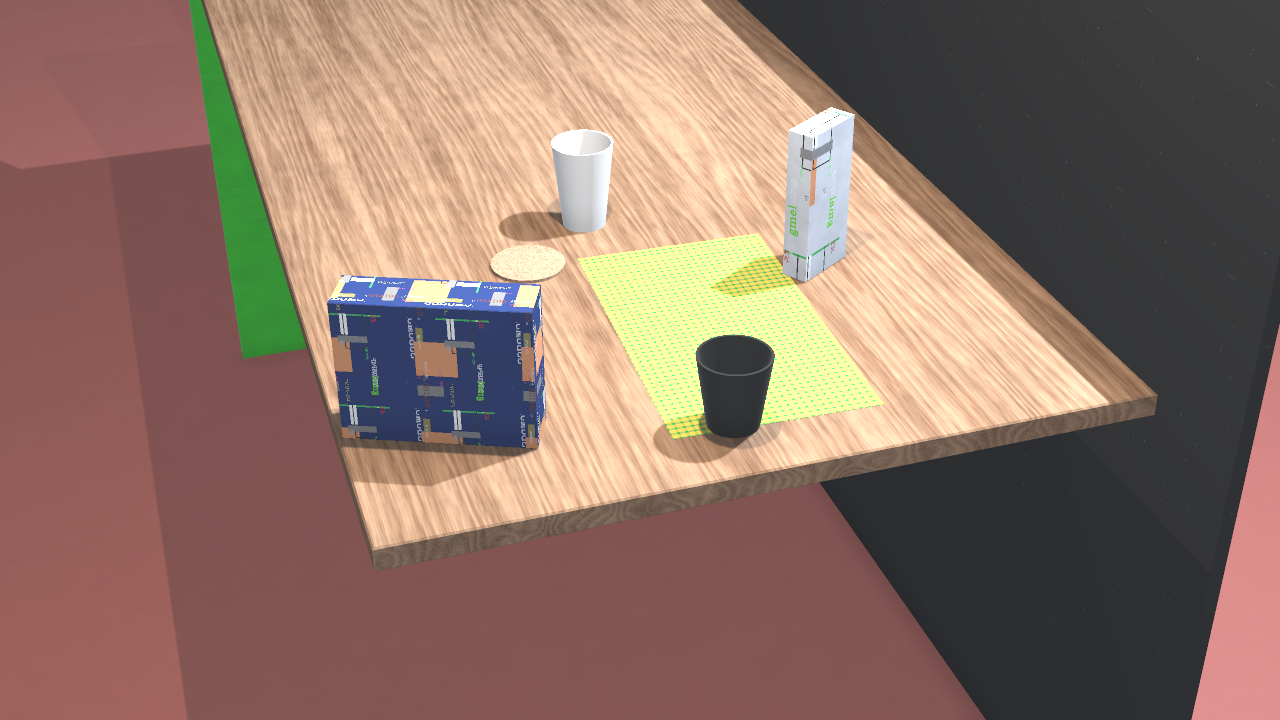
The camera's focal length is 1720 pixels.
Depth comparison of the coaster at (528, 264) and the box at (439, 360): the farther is the coaster.
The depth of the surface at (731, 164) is 238 cm.
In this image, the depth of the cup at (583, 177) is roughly 216 cm.
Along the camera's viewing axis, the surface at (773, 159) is 240 cm out.
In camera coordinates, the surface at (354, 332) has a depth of 175 cm.
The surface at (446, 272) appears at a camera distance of 213 cm.
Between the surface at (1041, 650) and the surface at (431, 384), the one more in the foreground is the surface at (431, 384).
